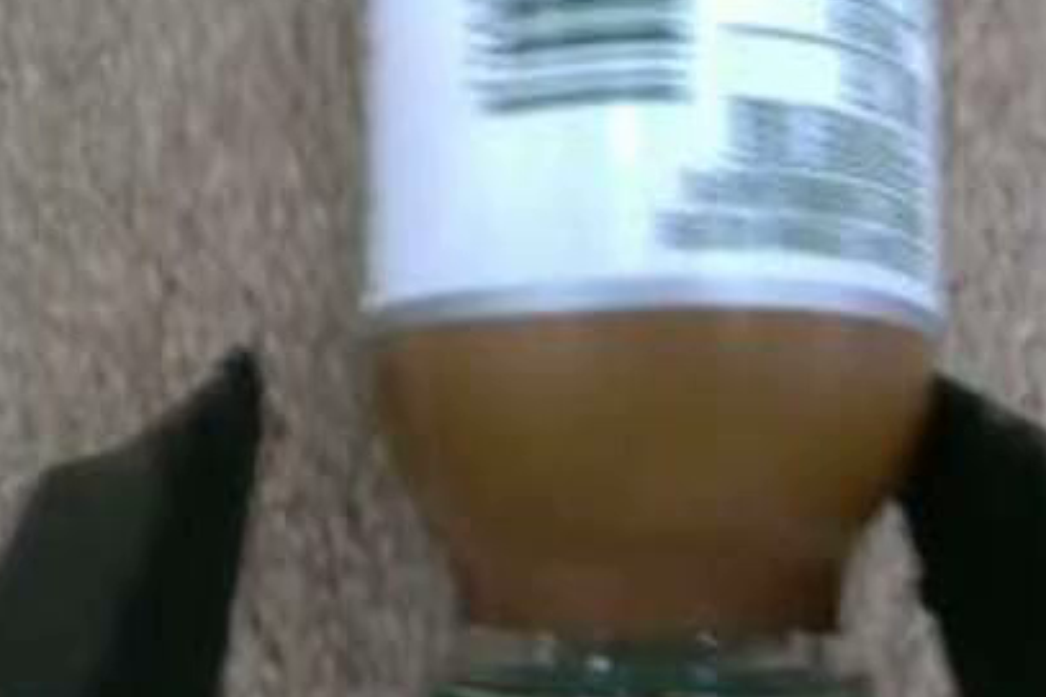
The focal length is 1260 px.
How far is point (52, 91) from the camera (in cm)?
14.7
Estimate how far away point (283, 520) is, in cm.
14.5
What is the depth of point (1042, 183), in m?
0.14
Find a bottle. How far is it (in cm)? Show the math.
Pixel: (654, 194)
Edges: (368, 267), (939, 267)
Size in the image = 939 - 368 = 571 px
True size ≈ 4.9 cm
Depth = focal length · true size / size in the image = 1260 · 4.9 / 571 = 10.8 cm
